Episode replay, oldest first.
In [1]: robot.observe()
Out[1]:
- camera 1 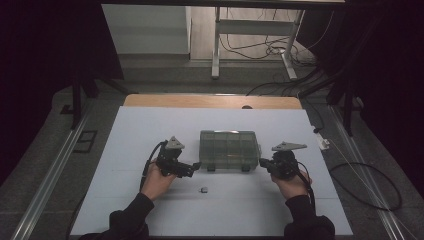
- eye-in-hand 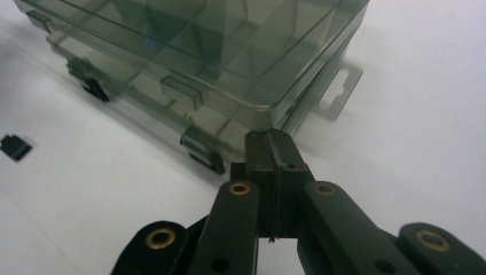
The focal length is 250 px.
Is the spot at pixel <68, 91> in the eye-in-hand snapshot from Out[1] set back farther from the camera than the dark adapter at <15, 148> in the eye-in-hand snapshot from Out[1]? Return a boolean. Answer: true
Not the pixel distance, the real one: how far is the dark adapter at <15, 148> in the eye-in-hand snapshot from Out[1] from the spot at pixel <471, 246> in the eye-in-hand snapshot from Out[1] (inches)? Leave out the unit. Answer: 11.9
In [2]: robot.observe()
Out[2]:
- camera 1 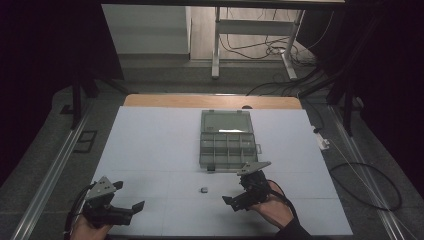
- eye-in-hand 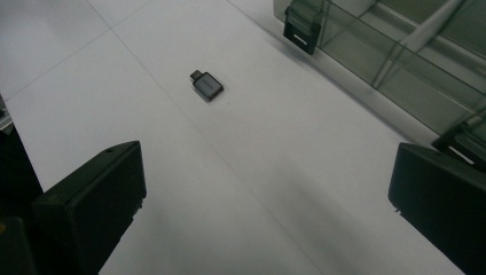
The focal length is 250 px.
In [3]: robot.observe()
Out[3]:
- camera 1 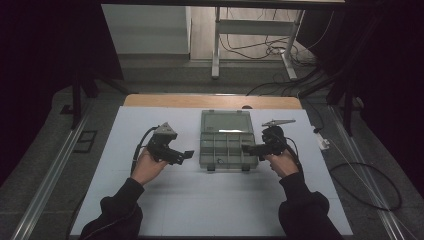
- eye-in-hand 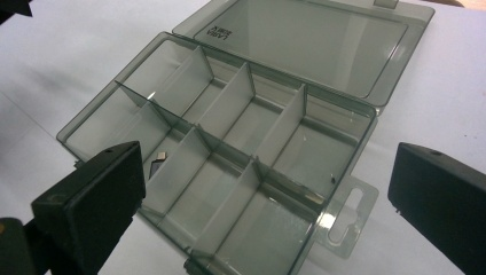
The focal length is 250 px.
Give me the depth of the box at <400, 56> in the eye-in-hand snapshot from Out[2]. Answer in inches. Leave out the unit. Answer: 5.0
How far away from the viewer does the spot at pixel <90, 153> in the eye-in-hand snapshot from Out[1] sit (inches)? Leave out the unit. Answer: 7.3
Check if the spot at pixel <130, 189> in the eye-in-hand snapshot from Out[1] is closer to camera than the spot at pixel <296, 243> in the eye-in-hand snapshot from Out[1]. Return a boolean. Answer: false
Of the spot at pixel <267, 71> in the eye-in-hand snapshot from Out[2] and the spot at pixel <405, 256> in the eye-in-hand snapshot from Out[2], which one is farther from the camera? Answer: spot at pixel <267, 71> in the eye-in-hand snapshot from Out[2]
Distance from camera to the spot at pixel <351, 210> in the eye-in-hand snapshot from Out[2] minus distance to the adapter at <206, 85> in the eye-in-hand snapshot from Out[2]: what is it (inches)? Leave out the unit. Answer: -1.4
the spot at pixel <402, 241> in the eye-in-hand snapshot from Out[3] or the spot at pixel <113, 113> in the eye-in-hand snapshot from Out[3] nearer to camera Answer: spot at pixel <402, 241> in the eye-in-hand snapshot from Out[3]
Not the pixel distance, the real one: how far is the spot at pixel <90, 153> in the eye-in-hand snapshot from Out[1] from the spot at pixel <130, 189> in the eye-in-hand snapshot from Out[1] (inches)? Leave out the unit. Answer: 1.9
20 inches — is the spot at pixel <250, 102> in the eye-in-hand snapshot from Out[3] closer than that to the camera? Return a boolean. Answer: true
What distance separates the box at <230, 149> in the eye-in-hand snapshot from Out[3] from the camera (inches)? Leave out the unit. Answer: 6.5
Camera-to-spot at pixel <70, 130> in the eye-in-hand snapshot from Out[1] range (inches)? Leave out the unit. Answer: 7.8
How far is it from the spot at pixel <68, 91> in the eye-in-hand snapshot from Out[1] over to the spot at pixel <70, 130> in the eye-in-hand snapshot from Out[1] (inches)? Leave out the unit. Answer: 1.7
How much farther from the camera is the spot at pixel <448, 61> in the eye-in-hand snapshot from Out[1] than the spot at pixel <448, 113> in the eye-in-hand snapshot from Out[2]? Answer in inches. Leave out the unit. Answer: 2.4
